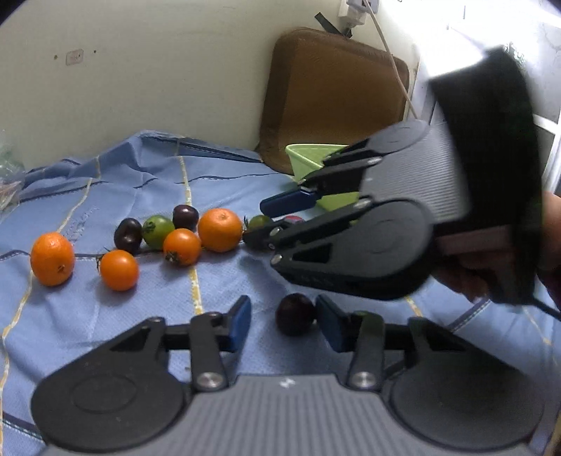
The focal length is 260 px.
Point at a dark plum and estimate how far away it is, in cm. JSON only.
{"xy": [295, 314], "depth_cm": 14.6}
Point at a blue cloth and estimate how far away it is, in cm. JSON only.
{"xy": [140, 182], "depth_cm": 31.8}
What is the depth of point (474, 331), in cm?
17.1
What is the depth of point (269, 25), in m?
0.35
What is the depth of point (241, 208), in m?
0.28
